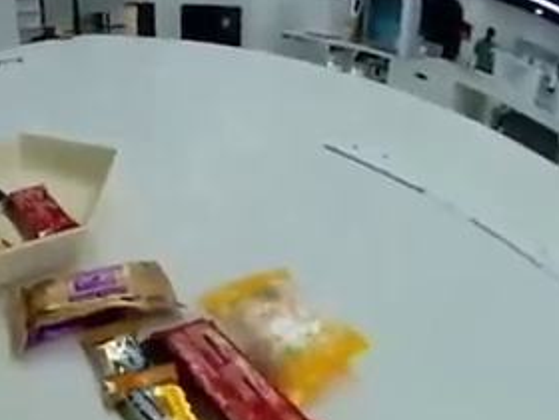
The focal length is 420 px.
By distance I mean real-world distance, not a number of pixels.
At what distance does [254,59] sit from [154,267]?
0.949m

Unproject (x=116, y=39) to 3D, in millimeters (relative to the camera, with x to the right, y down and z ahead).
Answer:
(-553, -680, 1433)

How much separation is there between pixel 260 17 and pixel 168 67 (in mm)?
2199

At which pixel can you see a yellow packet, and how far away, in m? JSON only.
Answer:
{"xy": [284, 333], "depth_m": 0.181}

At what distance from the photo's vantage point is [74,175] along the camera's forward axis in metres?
0.307

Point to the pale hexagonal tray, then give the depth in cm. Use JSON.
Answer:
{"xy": [72, 161], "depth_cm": 30.9}

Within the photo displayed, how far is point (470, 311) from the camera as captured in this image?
0.839 feet

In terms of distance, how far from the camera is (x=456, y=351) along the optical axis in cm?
21.9

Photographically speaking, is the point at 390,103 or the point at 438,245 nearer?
the point at 438,245

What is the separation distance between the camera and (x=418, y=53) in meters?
2.400

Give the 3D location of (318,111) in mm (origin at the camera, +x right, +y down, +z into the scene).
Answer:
(65, -150, 629)

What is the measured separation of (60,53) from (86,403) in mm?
1248

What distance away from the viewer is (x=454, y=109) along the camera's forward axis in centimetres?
216.4

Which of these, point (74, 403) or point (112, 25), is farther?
point (112, 25)

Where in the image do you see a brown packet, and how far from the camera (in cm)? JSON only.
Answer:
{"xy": [96, 299], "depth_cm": 17.7}

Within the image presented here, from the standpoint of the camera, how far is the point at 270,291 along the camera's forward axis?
0.204m

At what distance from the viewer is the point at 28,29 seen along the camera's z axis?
5245mm

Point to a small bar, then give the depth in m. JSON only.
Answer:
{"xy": [154, 407], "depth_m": 0.142}

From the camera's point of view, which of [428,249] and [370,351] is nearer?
[370,351]

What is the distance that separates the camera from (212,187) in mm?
340

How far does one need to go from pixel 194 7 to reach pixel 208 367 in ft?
9.685

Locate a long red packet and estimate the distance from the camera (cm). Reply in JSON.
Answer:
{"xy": [238, 407], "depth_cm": 14.6}
